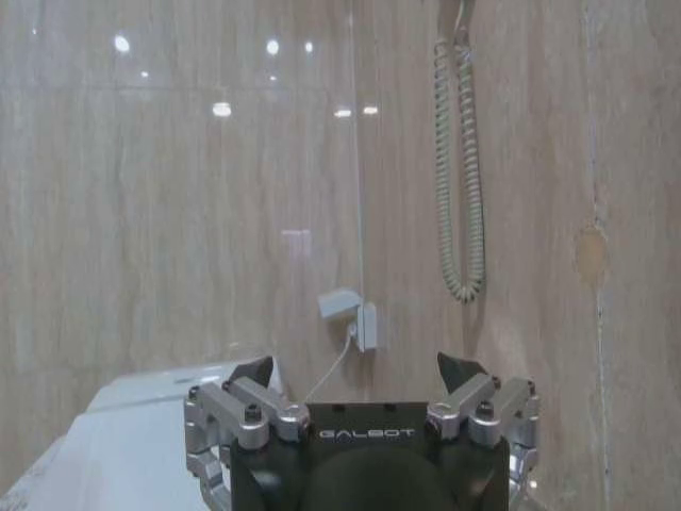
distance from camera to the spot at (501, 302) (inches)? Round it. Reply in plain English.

15 inches.

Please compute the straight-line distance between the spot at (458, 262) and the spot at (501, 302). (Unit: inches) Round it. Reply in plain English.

Just about 3 inches.

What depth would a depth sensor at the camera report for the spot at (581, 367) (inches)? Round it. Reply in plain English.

11 inches.

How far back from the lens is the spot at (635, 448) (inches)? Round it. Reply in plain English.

Around 10 inches.

